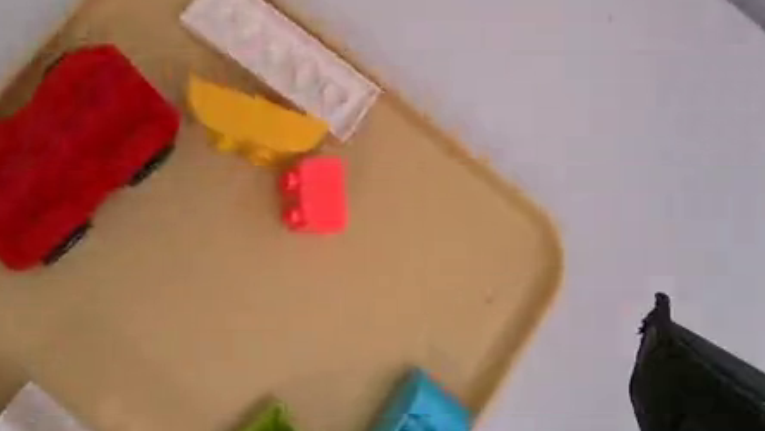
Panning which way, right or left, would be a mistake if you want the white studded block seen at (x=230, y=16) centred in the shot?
Right.

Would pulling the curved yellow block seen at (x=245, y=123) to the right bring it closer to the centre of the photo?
Yes.

